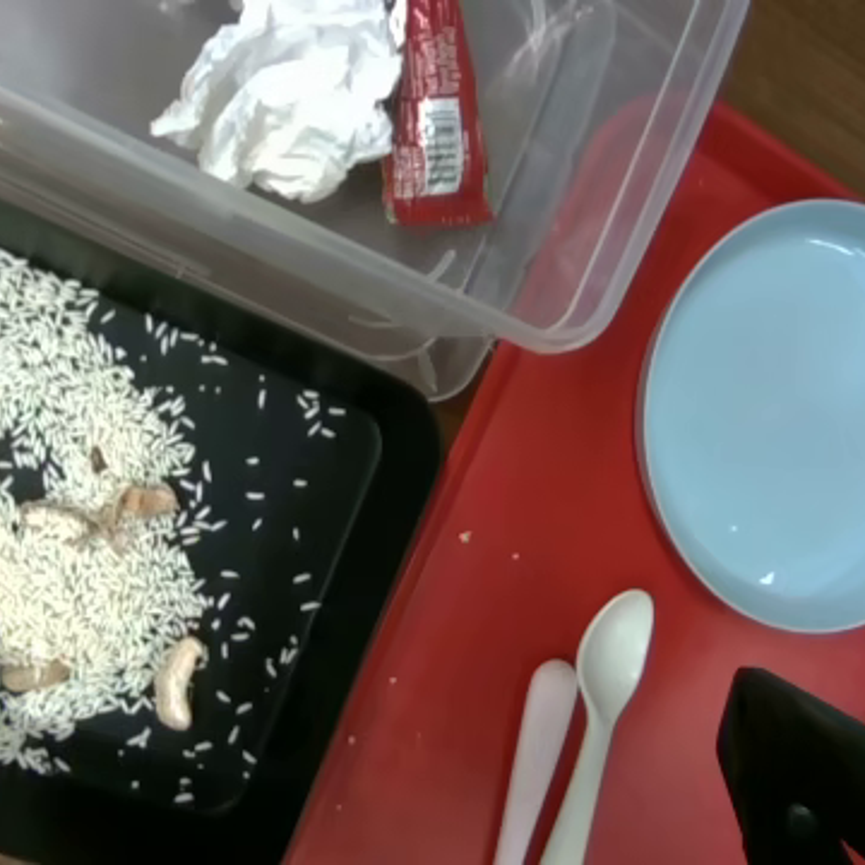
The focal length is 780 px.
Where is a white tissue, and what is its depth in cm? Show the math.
Location: (277, 111)
Opposite edges: (174, 100), (383, 100)
Apparent span = 383 - 174 = 209 px
Physical span ≈ 6.9 cm
Distance = focal length · physical span / apparent span = 780 · 6.9 / 209 = 25.8 cm
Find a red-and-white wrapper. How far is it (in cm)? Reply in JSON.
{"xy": [436, 164], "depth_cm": 28.0}
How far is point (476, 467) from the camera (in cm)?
31.4
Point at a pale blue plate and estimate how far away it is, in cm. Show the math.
Location: (820, 368)
Opposite edges: (819, 200), (819, 630)
Apparent span = 630 - 200 = 430 px
Physical span ≈ 18.8 cm
Distance = focal length · physical span / apparent span = 780 · 18.8 / 430 = 34.1 cm
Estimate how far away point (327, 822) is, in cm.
30.3
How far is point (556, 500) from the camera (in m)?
0.323
